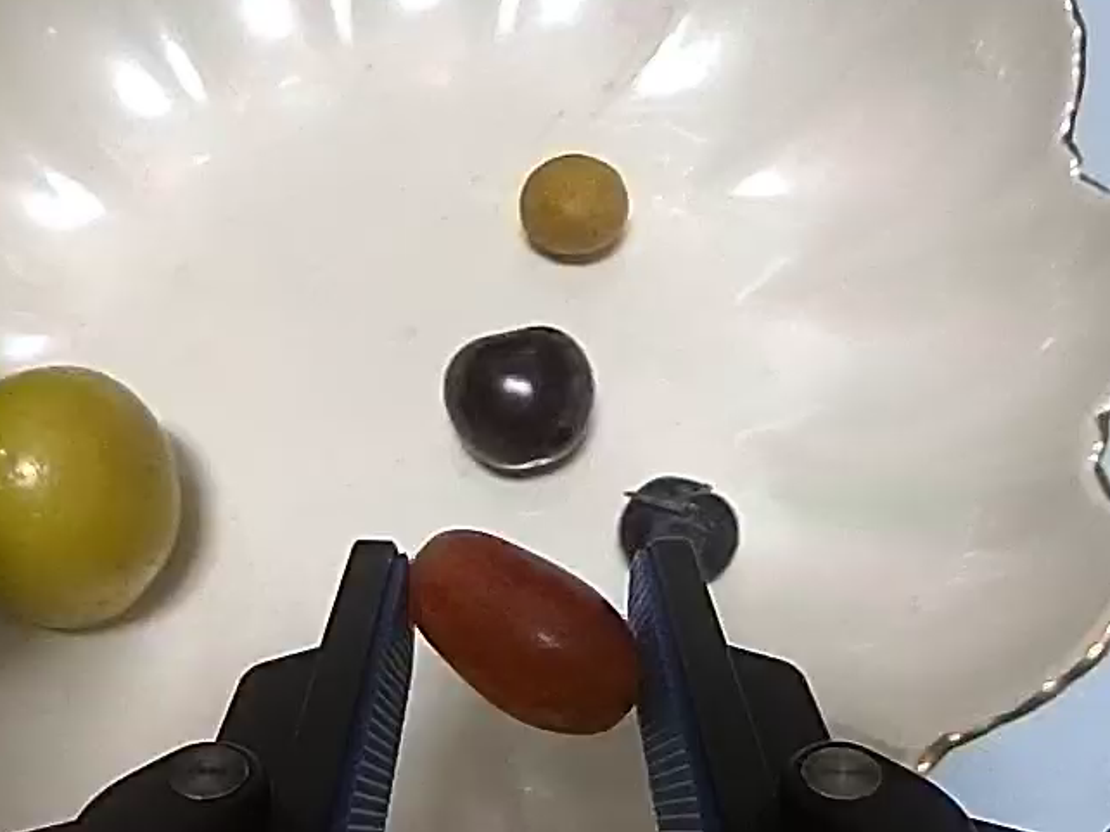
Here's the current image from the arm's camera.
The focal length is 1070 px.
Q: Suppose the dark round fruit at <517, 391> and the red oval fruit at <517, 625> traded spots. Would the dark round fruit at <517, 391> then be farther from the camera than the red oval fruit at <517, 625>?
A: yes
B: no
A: B
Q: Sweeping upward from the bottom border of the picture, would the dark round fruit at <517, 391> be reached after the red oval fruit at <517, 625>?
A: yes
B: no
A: A
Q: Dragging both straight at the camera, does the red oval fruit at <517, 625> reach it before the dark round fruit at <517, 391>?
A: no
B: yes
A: B
